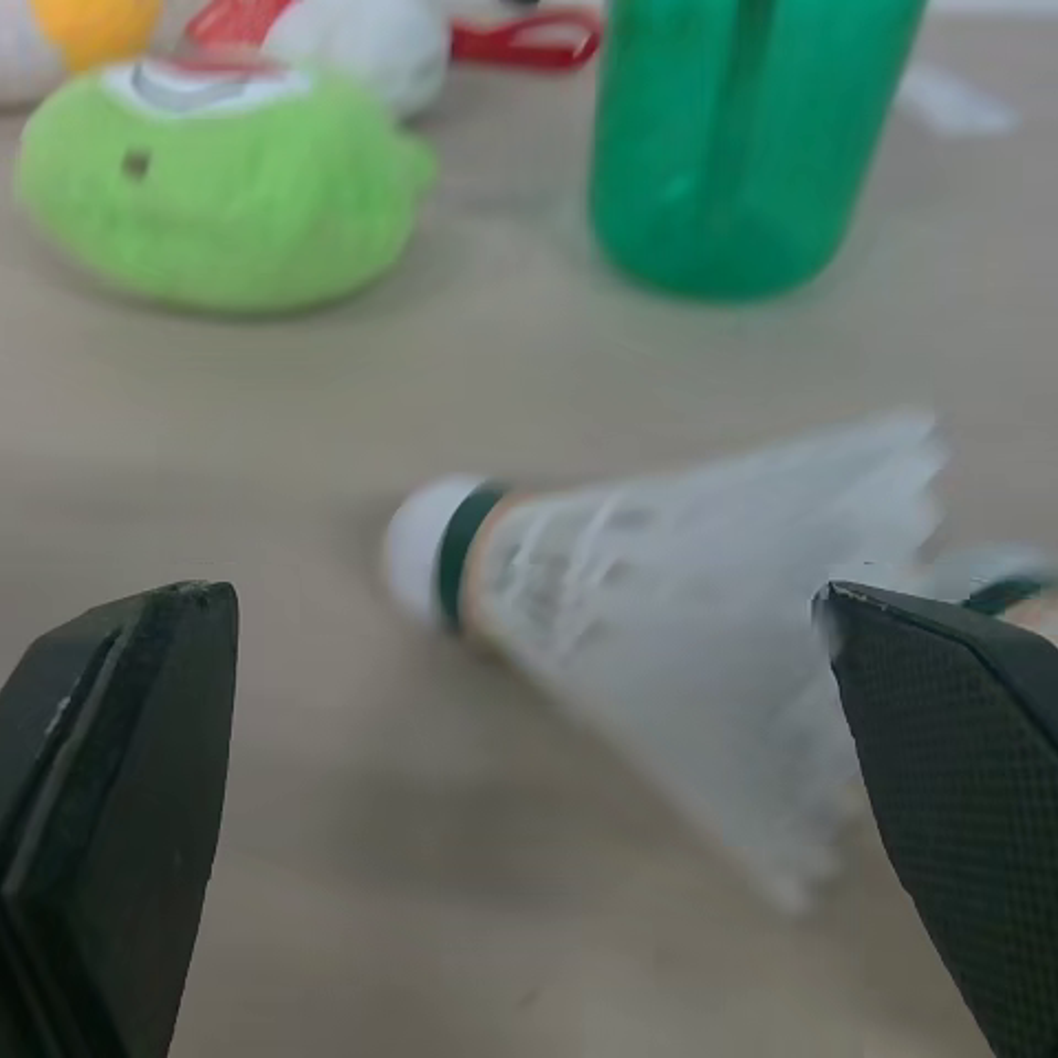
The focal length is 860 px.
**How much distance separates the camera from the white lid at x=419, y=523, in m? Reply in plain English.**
From the viewpoint of this photo, the white lid at x=419, y=523 is 0.146m away.

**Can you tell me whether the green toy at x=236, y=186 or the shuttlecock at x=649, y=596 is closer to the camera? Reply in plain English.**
The nearer to the camera, of the green toy at x=236, y=186 and the shuttlecock at x=649, y=596, is the shuttlecock.

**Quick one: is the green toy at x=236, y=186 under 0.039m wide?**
No

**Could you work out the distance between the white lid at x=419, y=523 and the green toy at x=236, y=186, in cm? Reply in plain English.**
In the real scene, the white lid at x=419, y=523 and the green toy at x=236, y=186 are separated by 9.7cm, point to point.

